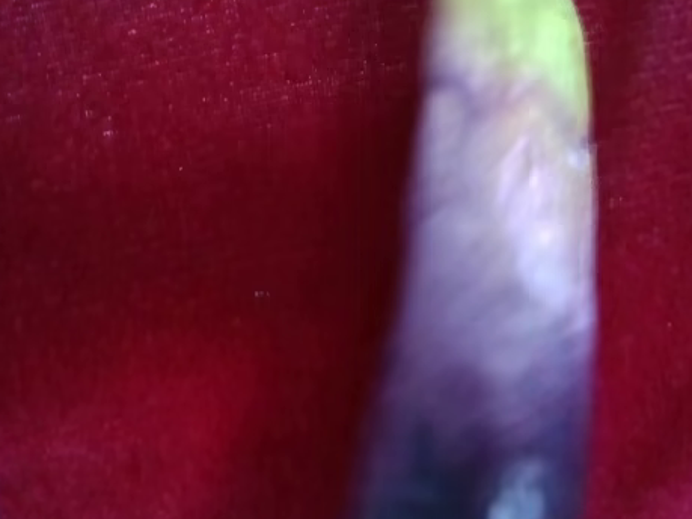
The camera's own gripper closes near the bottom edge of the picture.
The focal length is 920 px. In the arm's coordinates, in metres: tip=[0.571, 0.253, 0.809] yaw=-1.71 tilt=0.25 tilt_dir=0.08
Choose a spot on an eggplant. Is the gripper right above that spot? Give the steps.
Eggplant: at (502, 313)
Where the gripper would land: (375, 384)
Gap right in the image ≈ 0.024 m
Gap up in the image ≈ 0.016 m
Image right, in the arm's axes = (cos(yaw), sin(yaw)) = (cos(-1.71), sin(-1.71)) = (-0.139, -0.990)
Image up, in the arm's axes = (-sin(yaw), cos(yaw)) = (0.990, -0.139)
Move = gap right · image right + gap up · image up = 0.024 · (-0.139, -0.990) + 0.016 · (0.990, -0.139) = (0.013, -0.026) m
Goal = tip + move = (0.571, 0.253) + (0.013, -0.026) = (0.584, 0.227) m
Length of the move = √(0.013² + (-0.026)²) = 0.029 m
Lined up (within 0.02 m)? 0.029 ≥ 0.02, so no
